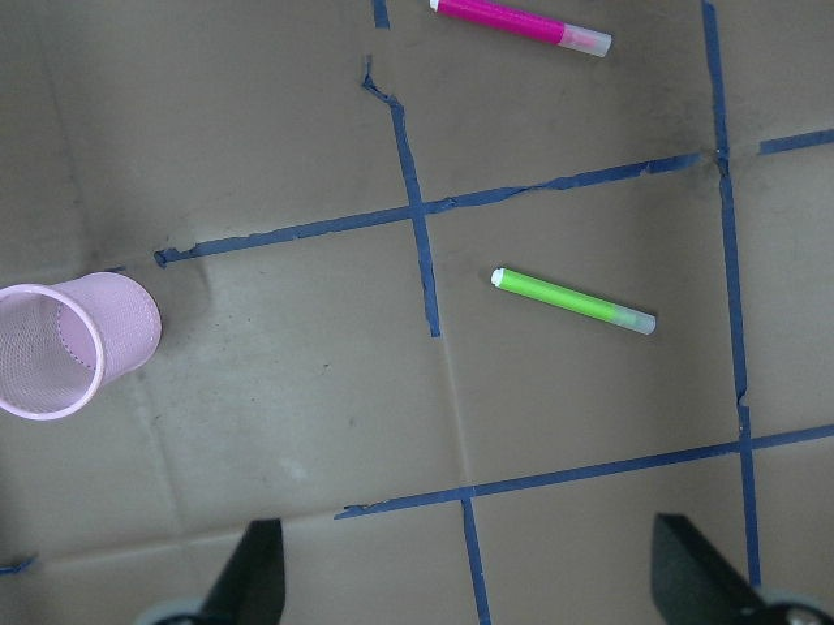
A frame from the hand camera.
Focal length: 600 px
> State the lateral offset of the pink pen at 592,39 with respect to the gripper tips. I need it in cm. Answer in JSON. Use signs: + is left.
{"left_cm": -11.2}
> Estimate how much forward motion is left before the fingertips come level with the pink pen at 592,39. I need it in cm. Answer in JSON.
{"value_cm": 29.7}
